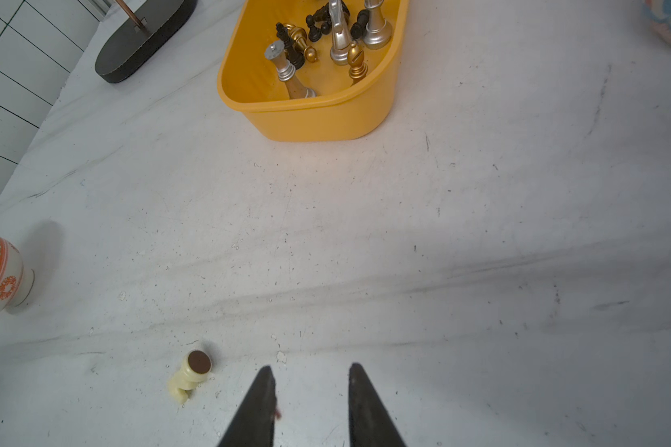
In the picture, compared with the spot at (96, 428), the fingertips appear higher.
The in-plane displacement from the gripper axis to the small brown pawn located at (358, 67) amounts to 4 cm right and 10 cm up.
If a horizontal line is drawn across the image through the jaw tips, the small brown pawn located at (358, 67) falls above it.
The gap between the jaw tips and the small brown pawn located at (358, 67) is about 22 cm.
